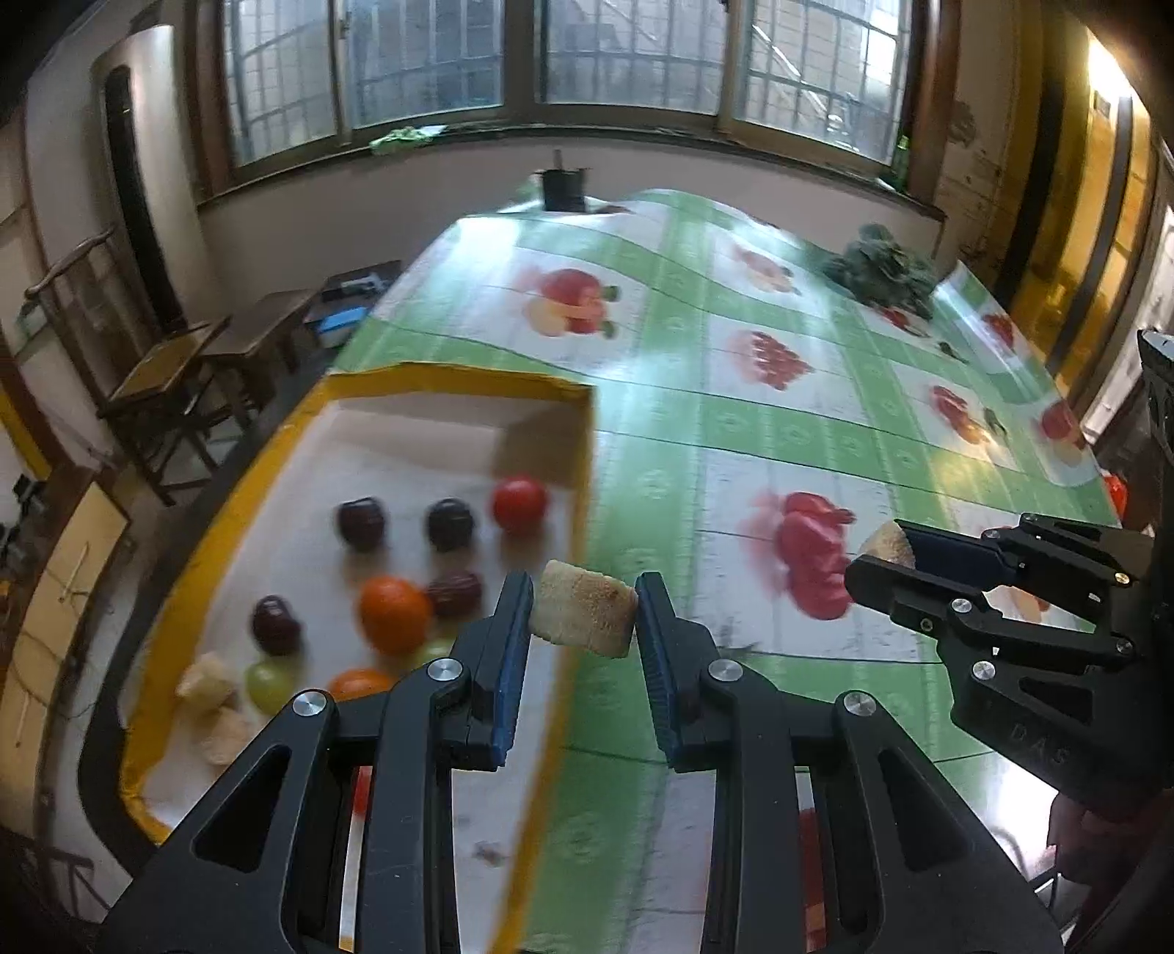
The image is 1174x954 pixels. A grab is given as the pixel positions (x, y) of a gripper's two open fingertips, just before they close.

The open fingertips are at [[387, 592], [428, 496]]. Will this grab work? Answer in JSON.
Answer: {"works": false, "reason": "misses"}

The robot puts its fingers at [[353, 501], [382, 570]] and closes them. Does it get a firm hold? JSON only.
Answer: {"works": true}

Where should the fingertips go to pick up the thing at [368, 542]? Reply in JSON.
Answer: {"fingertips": [[330, 563], [402, 503]]}

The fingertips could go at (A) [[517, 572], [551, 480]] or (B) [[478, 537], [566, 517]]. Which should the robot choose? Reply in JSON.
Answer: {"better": "A", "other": "blocked"}

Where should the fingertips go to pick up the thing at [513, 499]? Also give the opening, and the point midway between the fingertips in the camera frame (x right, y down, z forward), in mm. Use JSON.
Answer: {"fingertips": [[485, 571], [543, 473]], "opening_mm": 71, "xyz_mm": [-34, 21, 239]}

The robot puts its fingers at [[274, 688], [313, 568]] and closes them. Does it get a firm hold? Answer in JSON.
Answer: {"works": false, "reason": "blocked"}

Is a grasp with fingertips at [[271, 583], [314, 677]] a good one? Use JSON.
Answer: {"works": true}

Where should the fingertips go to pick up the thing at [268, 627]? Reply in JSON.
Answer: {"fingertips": [[240, 645], [330, 618]]}

